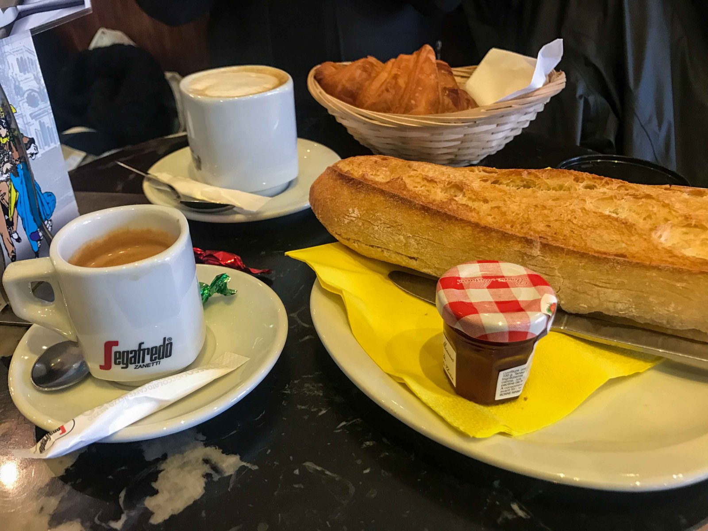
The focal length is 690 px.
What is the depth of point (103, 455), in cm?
28.2
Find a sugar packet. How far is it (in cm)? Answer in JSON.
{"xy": [127, 409], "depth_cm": 26.7}
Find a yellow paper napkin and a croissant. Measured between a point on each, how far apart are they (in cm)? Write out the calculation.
Yellow paper napkin: pixel (422, 351), depth ≈ 31.0 cm
Croissant: pixel (396, 84), depth ≈ 48.6 cm
Difference in the image plane ≈ 16.7 cm
Depth difference = 48.6 - 31.0 = 17.6 cm
Total distance = √(difference in the image plane² + depth difference²) = √(16.7² + 17.6²) = 24.3 cm
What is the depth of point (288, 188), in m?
0.477
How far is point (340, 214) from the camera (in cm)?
37.7
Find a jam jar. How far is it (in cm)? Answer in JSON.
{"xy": [492, 326], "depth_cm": 25.9}
